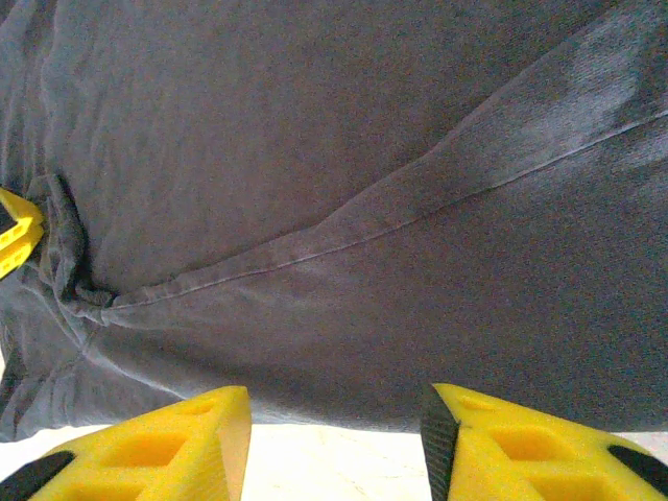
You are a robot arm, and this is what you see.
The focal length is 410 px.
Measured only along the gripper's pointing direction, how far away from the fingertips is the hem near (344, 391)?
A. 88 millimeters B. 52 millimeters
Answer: A
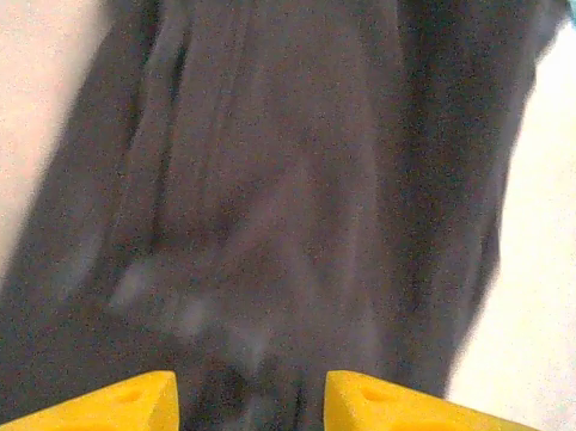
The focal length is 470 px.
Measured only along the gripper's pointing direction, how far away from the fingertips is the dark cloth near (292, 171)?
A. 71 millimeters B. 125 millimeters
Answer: B
